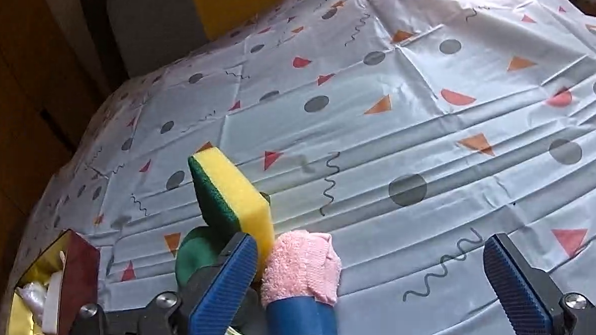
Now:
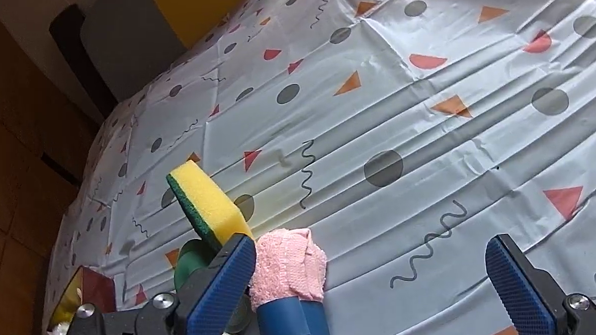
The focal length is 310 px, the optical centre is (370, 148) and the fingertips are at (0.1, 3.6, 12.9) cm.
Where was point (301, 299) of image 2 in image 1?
[316, 300]
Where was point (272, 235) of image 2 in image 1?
[295, 234]
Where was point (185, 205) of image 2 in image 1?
[208, 189]
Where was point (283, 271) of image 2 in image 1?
[302, 271]
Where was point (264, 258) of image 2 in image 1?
[284, 255]
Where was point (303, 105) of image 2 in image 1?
[331, 118]
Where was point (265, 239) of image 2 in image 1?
[287, 237]
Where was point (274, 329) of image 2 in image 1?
[286, 325]
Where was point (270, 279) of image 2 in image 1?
[289, 276]
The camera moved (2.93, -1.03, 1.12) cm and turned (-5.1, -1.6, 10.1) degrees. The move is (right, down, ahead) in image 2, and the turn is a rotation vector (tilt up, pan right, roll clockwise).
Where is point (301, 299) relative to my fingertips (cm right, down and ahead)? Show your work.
In image 1: (316, 300)
Lens distortion: too large to triangulate
Estimated depth: about 16.9 cm
Right of the camera: about -4.2 cm
Down from the camera: about 9.2 cm
Offset = (right, down, depth) - fingertips = (-4.2, 9.2, 16.9) - (0.1, 3.6, 12.9) = (-4.3, 5.6, 4.0) cm
Between the fingers? no
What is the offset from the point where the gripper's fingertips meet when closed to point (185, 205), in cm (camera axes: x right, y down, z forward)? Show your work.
In image 1: (208, 189)
Lens distortion: too large to triangulate
Estimated depth: about 19.2 cm
Right of the camera: about -13.3 cm
Down from the camera: about 4.1 cm
Offset = (right, down, depth) - fingertips = (-13.3, 4.1, 19.2) - (0.1, 3.6, 12.9) = (-13.4, 0.5, 6.3) cm
Between the fingers? no
